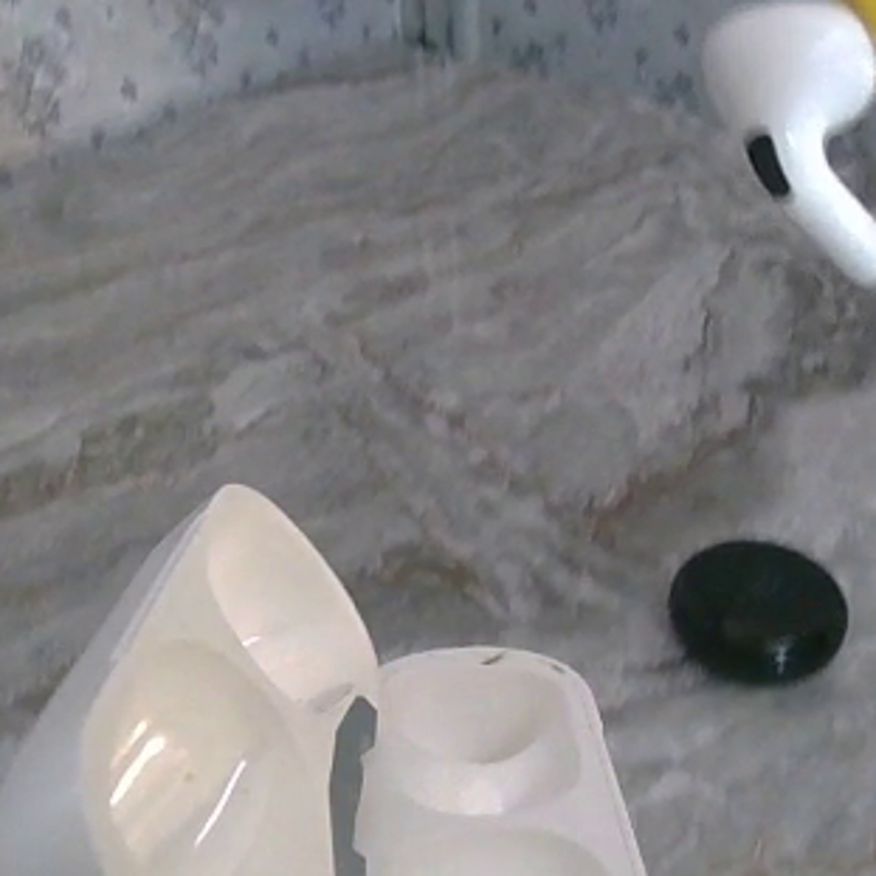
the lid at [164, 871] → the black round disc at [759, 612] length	26.5 centimeters
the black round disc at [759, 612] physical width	4.7 centimeters
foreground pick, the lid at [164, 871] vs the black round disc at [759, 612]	The lid
